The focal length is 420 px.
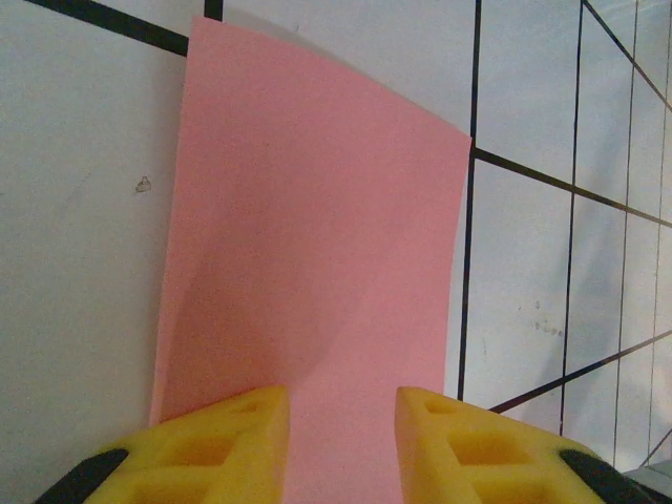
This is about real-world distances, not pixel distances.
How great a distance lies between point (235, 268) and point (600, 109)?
0.814ft

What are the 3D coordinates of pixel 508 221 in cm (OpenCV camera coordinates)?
(7.1, -1.4, 17.0)

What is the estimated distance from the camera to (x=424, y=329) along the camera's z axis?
0.441 feet

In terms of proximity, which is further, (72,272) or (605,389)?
(605,389)

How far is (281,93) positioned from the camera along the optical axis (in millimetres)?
95

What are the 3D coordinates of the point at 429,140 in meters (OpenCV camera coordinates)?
(0.031, -0.036, 0.132)

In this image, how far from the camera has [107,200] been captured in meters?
0.072

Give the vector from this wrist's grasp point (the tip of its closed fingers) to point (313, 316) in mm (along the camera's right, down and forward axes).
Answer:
(-7, -19, 10)

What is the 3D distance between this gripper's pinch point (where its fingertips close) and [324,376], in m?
0.014

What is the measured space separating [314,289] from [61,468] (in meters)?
0.060

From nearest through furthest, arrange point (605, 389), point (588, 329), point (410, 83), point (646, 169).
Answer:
point (410, 83)
point (588, 329)
point (605, 389)
point (646, 169)

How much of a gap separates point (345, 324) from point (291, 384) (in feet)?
0.071

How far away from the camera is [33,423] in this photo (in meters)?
0.066

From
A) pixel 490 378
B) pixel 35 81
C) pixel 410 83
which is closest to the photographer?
pixel 35 81

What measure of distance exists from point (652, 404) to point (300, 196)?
40.9cm

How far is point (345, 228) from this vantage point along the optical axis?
0.359 feet

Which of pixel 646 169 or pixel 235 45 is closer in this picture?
pixel 235 45

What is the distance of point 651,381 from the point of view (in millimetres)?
350

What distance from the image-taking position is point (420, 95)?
0.129 metres

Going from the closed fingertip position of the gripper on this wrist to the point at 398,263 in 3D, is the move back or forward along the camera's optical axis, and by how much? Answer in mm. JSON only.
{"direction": "forward", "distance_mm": 30}

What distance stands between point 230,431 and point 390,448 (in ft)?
0.232

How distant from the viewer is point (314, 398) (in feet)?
0.344

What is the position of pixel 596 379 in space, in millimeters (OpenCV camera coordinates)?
(161, 77, 252)

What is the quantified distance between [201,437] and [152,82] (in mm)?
65

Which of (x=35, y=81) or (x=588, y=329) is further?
(x=588, y=329)

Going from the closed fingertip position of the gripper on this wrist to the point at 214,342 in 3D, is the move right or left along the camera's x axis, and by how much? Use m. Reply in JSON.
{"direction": "left", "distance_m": 0.026}

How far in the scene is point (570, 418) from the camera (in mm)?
226
